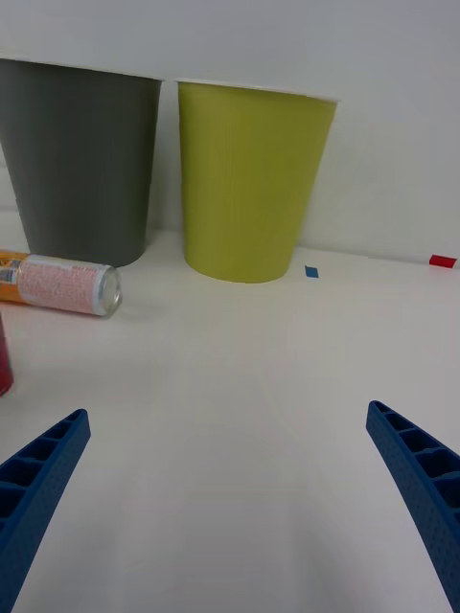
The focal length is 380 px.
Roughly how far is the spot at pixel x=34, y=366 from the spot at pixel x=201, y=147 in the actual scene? Roughly 29.5cm in a straight line.
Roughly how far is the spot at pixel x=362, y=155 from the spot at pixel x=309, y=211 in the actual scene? Roughly 11.5cm in a straight line.
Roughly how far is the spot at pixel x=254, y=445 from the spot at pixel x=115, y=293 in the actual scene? Roughly 22.3cm in a straight line.
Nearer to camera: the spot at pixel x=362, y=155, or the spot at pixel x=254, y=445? The spot at pixel x=254, y=445 is nearer the lens.
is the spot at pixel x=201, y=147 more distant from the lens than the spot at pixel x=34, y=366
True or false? true
